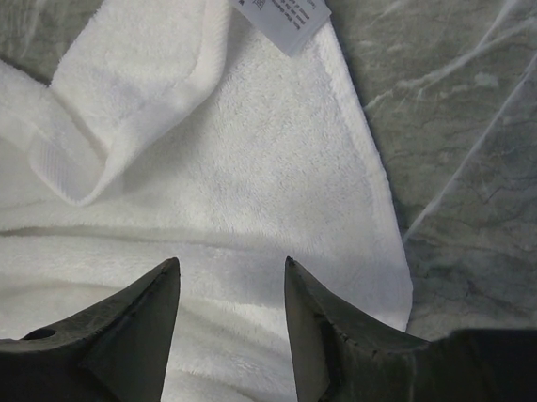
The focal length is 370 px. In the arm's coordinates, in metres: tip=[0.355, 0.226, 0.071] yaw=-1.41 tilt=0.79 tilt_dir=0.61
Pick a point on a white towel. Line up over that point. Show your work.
White towel: at (210, 149)
Where the gripper would land: (276, 240)
Error right in the picture ≈ -0.039 m
Error up in the picture ≈ 0.049 m
Picture right, in the arm's axes = (cos(yaw), sin(yaw)) = (cos(-1.41), sin(-1.41)) = (0.160, -0.987)
Picture up, in the arm's axes = (-sin(yaw), cos(yaw)) = (0.987, 0.160)
Move = error right * picture right + error up * picture up = -0.039 * (0.160, -0.987) + 0.049 * (0.987, 0.160) = (0.042, 0.046) m
Goal = tip + move = (0.355, 0.226) + (0.042, 0.046) = (0.397, 0.272) m
Length of the move = sqrt(0.042^2 + 0.046^2) = 0.062 m
Lined up before the move (within 0.02 m)? 0.062 >= 0.02, so no
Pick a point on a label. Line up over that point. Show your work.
Label: at (289, 23)
Where the gripper would land: (276, 240)
Error right in the picture ≈ 0.006 m
Error up in the picture ≈ 0.107 m
Picture right, in the arm's axes = (cos(yaw), sin(yaw)) = (cos(-1.41), sin(-1.41)) = (0.160, -0.987)
Picture up, in the arm's axes = (-sin(yaw), cos(yaw)) = (0.987, 0.160)
Move = error right * picture right + error up * picture up = 0.006 * (0.160, -0.987) + 0.107 * (0.987, 0.160) = (0.107, 0.011) m
Goal = tip + move = (0.355, 0.226) + (0.107, 0.011) = (0.462, 0.237) m
Length of the move = sqrt(0.107^2 + 0.011^2) = 0.108 m
Lined up before the move (within 0.02 m)? 0.108 >= 0.02, so no
